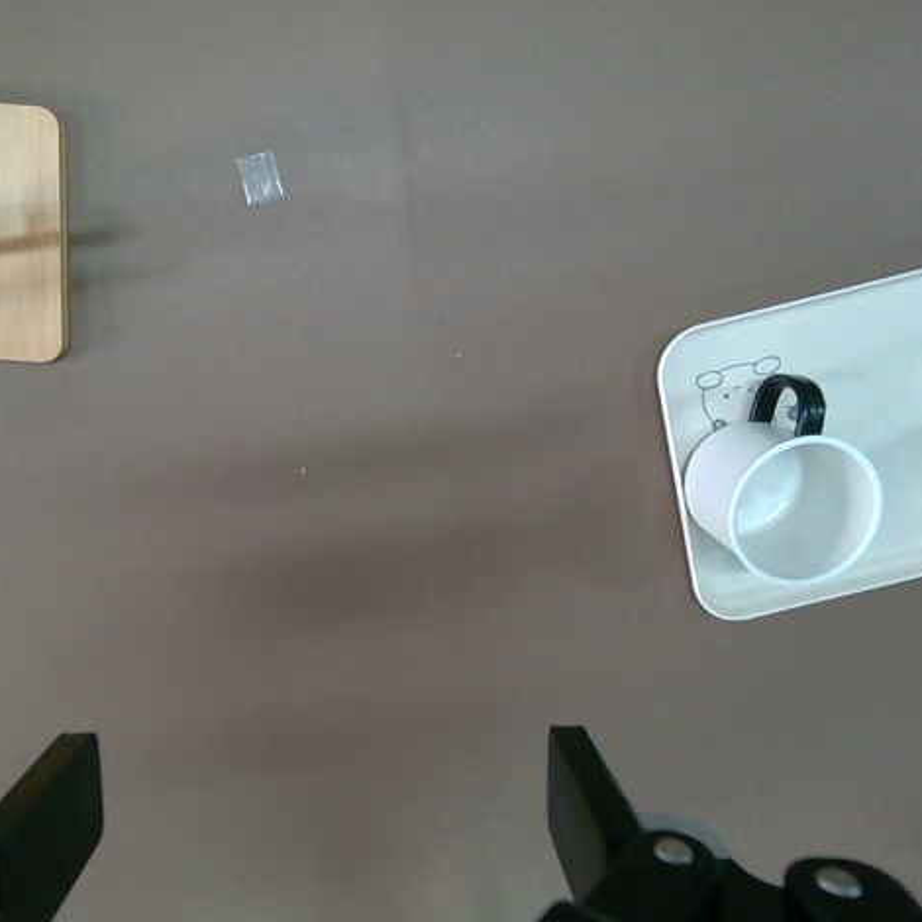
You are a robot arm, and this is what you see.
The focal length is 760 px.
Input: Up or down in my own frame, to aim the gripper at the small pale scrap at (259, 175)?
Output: up
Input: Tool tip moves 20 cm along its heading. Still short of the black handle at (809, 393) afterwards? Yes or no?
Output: Yes
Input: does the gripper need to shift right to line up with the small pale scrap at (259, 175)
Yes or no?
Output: No
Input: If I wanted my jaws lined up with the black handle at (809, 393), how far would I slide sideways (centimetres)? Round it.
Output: right: 27
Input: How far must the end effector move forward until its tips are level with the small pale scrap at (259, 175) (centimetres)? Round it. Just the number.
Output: 34
